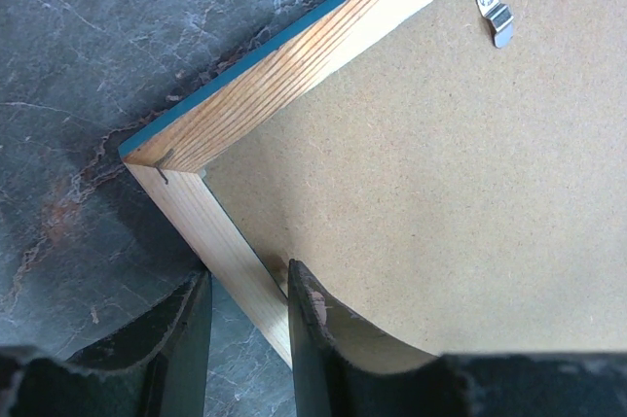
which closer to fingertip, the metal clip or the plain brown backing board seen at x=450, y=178 the plain brown backing board
